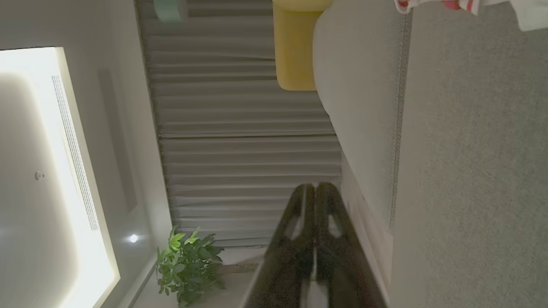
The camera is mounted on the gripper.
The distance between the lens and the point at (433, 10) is 1.0 feet.
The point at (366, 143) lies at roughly 2.3 feet from the camera.
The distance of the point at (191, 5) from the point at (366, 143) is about 10.9 feet.
